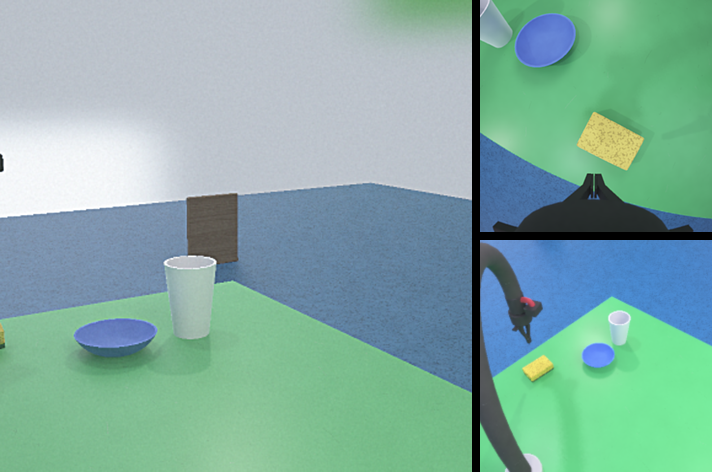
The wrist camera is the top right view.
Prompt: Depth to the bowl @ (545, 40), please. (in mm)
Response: 233 mm

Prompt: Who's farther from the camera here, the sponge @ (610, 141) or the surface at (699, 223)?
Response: the surface at (699, 223)

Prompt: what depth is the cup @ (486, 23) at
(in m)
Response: 0.154 m

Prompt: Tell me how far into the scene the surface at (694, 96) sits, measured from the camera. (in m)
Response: 0.235 m

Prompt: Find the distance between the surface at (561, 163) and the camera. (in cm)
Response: 23.3 cm

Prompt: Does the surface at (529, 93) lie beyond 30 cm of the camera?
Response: no

